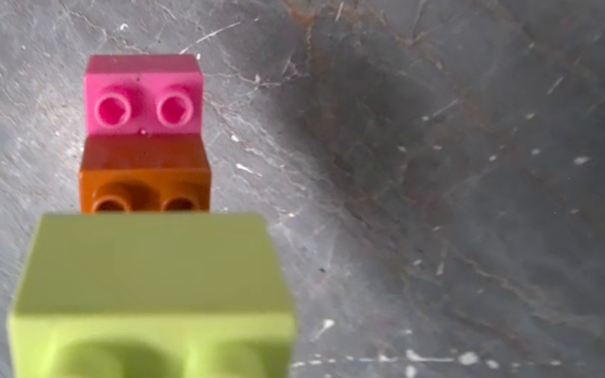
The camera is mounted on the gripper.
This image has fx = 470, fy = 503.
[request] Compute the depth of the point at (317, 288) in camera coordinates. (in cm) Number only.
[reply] 21.0
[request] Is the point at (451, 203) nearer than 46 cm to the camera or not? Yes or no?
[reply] yes
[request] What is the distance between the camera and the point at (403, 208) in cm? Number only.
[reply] 20.2
